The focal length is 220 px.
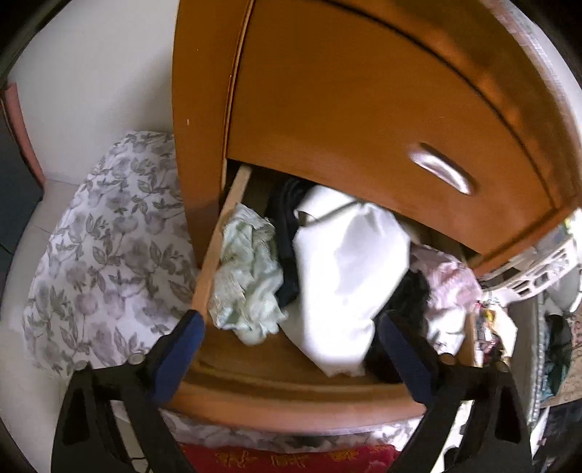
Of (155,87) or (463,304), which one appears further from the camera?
(155,87)

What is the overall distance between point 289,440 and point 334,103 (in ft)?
1.59

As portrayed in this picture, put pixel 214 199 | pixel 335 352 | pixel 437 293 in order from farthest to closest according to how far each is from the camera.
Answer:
pixel 437 293
pixel 214 199
pixel 335 352

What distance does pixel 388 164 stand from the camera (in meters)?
0.17

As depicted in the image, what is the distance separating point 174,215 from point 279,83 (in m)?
0.40

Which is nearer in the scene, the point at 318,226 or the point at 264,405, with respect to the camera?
the point at 264,405

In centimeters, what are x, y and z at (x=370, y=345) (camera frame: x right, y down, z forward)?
(8.7, 10.2, 21.4)

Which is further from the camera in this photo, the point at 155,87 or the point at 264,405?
the point at 155,87

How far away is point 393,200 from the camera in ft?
0.66

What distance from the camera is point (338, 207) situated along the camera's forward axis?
0.22 m

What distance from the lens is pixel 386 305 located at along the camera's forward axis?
22.4cm

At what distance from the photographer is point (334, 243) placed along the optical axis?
208 millimetres

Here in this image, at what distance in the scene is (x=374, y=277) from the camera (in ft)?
0.69

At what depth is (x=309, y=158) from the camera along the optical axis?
6.91 inches

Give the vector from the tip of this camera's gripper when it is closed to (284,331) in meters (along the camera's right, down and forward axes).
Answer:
(-0.005, 0.044, 0.076)

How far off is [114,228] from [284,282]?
0.43 metres

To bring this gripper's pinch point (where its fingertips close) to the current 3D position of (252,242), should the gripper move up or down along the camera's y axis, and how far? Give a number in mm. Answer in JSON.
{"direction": "up", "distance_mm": 42}

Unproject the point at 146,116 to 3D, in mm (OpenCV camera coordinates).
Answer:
(-445, -417, 494)

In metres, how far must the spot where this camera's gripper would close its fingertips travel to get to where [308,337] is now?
0.07

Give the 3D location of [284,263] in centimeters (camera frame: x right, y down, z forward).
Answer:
(-0.4, 1.2, 19.7)

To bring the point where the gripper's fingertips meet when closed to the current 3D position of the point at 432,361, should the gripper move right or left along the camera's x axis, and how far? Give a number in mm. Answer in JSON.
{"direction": "right", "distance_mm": 53}

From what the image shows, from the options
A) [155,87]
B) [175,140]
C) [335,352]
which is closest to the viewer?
[175,140]

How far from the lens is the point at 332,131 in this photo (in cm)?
15.0

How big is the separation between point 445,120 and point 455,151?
0.03 m

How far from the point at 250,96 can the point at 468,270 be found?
0.34 metres

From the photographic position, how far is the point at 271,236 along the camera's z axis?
20.6 centimetres

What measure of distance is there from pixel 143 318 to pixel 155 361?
35.6 centimetres
